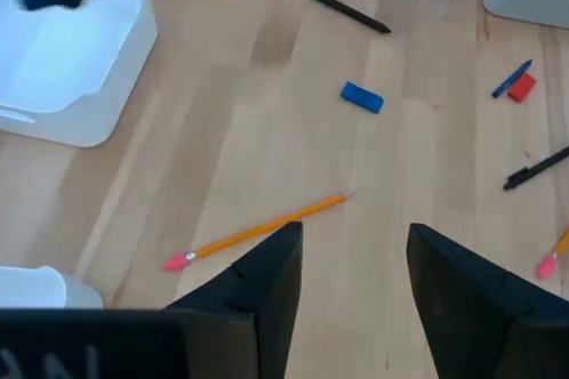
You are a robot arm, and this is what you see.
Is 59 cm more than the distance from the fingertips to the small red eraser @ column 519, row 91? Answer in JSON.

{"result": true}

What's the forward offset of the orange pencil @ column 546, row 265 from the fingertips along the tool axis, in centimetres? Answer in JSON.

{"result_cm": 23.3}

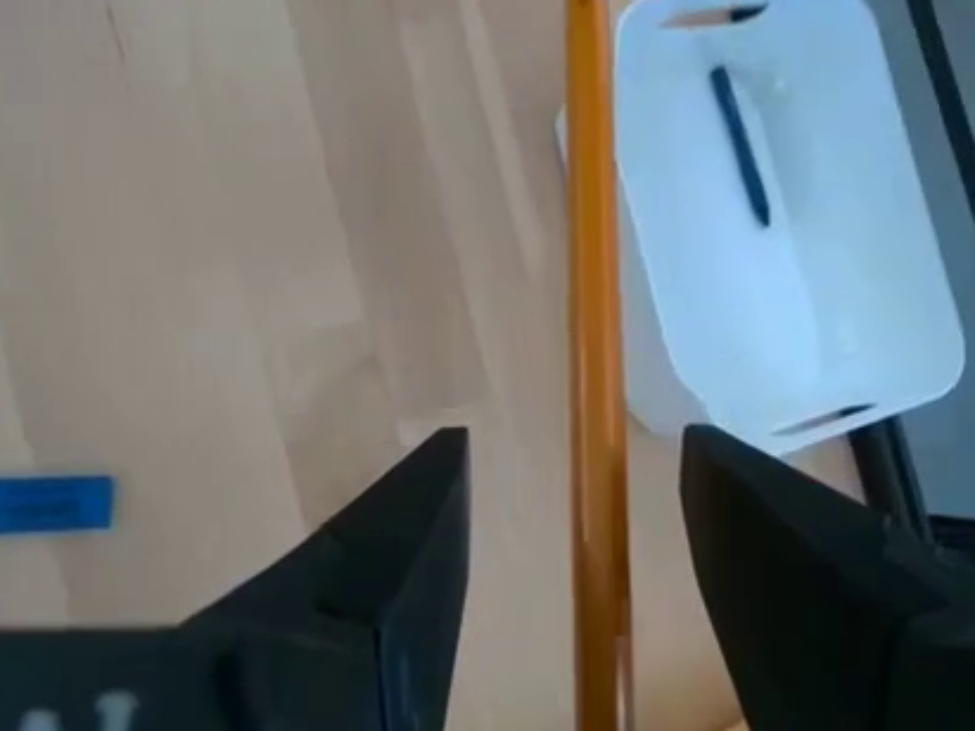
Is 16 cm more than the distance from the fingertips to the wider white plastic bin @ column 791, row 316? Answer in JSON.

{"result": false}

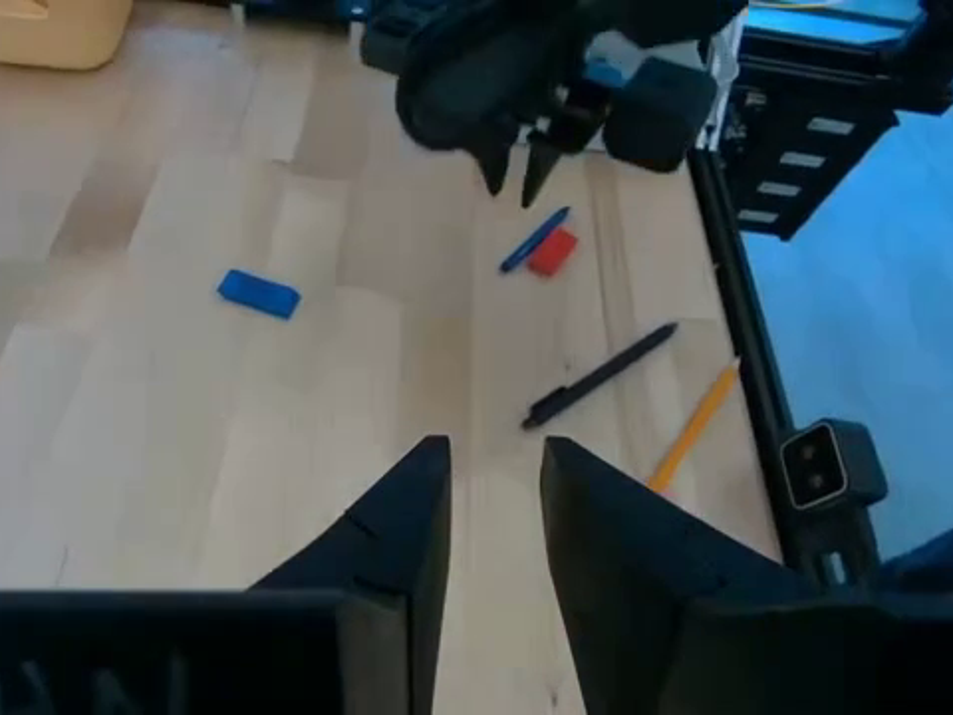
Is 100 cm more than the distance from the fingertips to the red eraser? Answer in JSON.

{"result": true}

